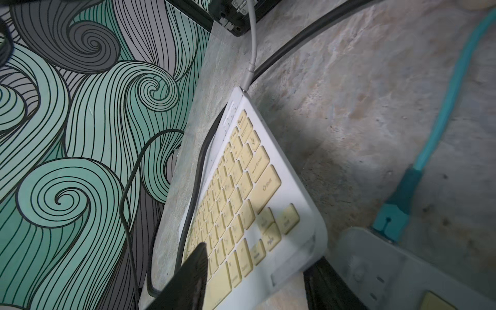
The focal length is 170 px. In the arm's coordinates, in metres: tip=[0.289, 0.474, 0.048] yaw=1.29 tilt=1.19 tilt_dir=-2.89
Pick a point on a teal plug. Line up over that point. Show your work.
Teal plug: pixel (391, 218)
Where the gripper would land: (258, 252)
Offset right in the image ≈ 0.056 m
Offset up in the image ≈ 0.015 m
Image right, in the arm's axes = (cos(yaw), sin(yaw)) = (cos(1.29), sin(1.29)) = (0.277, 0.961)
Image up, in the arm's axes = (-sin(yaw), cos(yaw)) = (-0.961, 0.277)
Move = offset right × image right + offset up × image up = 0.056 × (0.277, 0.961) + 0.015 × (-0.961, 0.277) = (0.001, 0.058) m
New position = tip + move = (0.289, 0.474) + (0.001, 0.058) = (0.290, 0.532) m
Distance to move = √(0.001² + 0.058²) = 0.058 m
Lined up before the move (within 0.02 m)? 0.058 ≥ 0.02, so no
